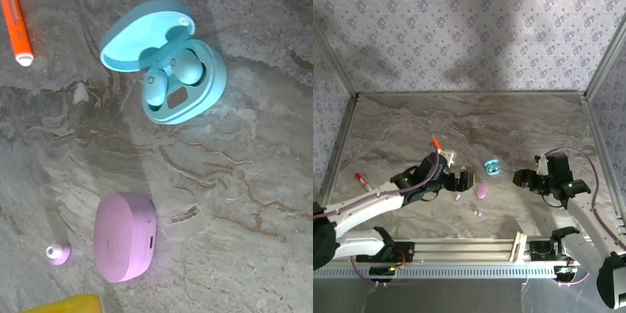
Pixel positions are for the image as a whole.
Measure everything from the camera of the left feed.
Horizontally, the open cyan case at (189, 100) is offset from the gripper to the left.
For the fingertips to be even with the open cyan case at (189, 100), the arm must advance 12.9 cm.
